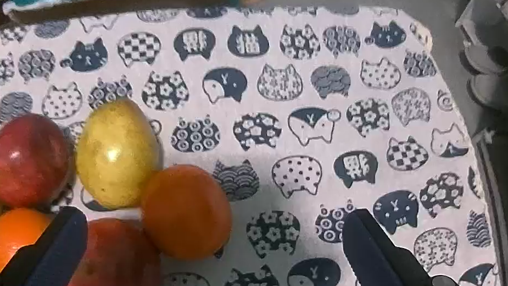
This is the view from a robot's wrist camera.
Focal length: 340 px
Compared with the red apple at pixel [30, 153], the yellow fruit at pixel [118, 148] sits to the right in the photo.
The horizontal direction the red apple must move in the image to reach the large orange at pixel [185, 208] is right.
Vertical direction of the large orange at pixel [185, 208] from the red apple in the frame: down
Along the image's vertical axis, the yellow fruit at pixel [118, 148] is displaced from the large orange at pixel [185, 208] in this direction: up.
